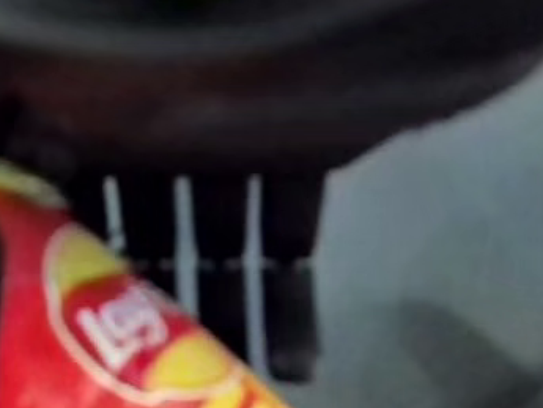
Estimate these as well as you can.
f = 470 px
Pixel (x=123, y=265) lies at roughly 82 millimeters from the camera.
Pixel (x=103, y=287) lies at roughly 75 millimeters from the camera.
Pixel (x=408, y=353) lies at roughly 244 millimeters from the camera.
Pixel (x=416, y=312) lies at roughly 244 millimeters from the camera.
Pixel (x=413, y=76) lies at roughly 62 millimeters from the camera.
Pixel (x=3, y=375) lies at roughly 64 millimeters from the camera.
